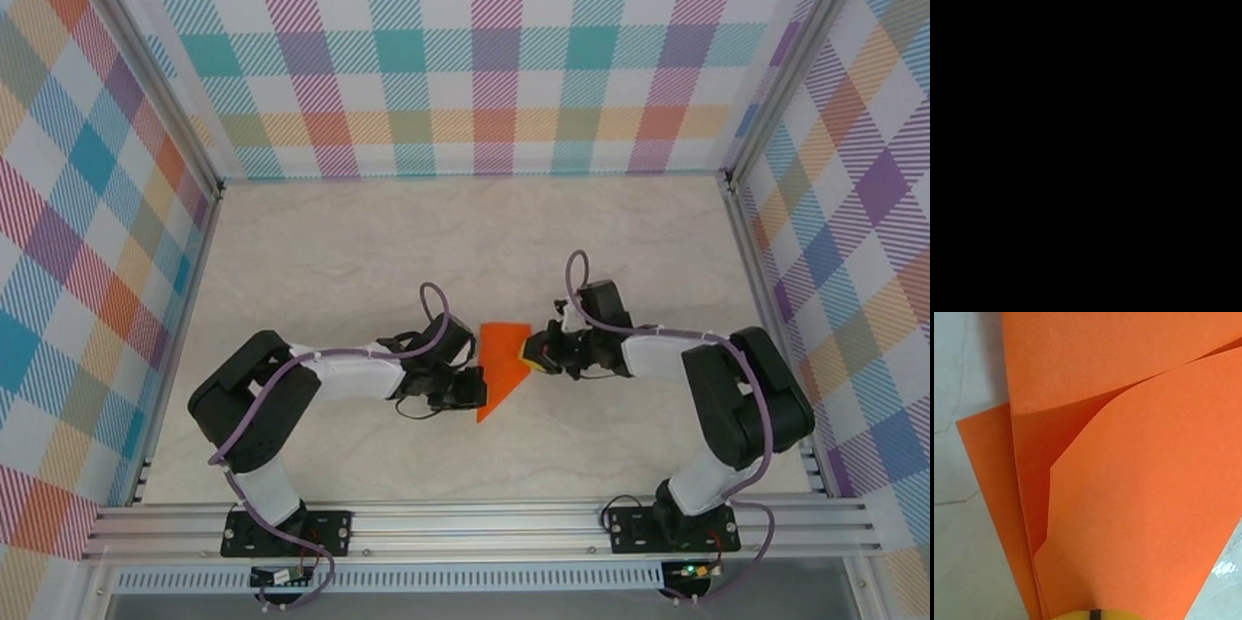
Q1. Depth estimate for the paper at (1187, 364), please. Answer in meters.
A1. 0.087

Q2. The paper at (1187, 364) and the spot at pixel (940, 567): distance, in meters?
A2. 0.059

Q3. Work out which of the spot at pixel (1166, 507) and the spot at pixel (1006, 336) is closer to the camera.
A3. spot at pixel (1006, 336)

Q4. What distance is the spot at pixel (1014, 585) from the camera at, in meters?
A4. 0.082

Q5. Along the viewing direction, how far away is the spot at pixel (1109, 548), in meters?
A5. 0.090

